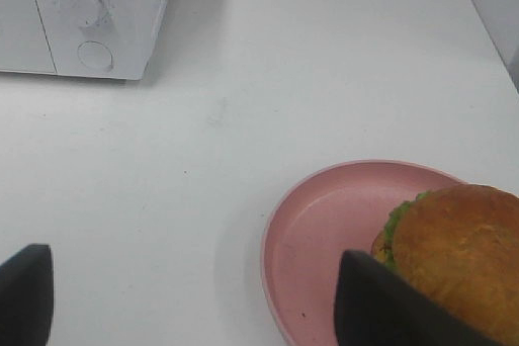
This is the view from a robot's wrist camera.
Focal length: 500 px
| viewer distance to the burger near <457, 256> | 29.7 cm. |
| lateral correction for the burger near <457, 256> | Right. |
